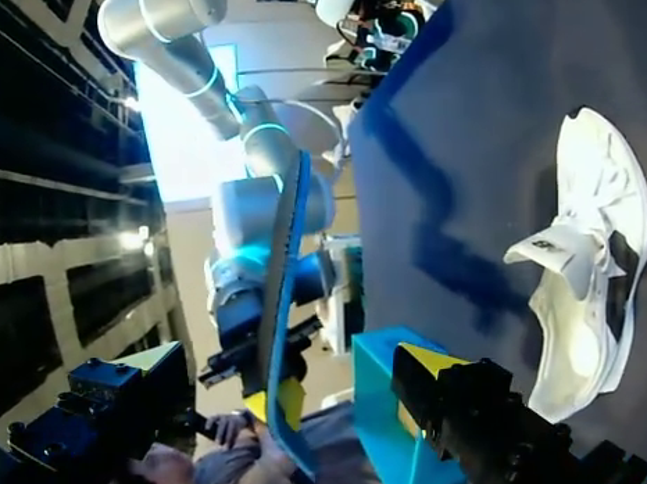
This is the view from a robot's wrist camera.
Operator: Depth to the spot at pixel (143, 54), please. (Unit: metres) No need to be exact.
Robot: 0.3m
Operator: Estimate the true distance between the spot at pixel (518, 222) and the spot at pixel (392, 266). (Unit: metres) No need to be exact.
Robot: 0.5m
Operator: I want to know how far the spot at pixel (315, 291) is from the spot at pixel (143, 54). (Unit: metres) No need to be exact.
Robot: 1.8m
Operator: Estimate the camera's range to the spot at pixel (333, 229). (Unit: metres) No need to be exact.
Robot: 2.5m
